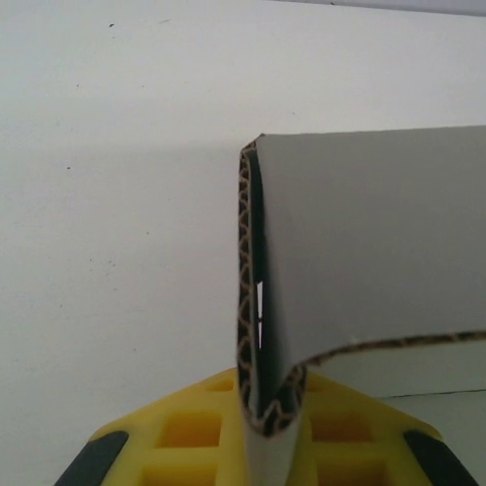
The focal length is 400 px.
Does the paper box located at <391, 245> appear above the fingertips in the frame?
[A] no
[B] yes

[B] yes

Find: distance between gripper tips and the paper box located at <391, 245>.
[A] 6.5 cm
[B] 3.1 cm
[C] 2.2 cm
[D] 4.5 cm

[D] 4.5 cm

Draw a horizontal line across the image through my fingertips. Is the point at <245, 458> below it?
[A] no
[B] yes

[B] yes

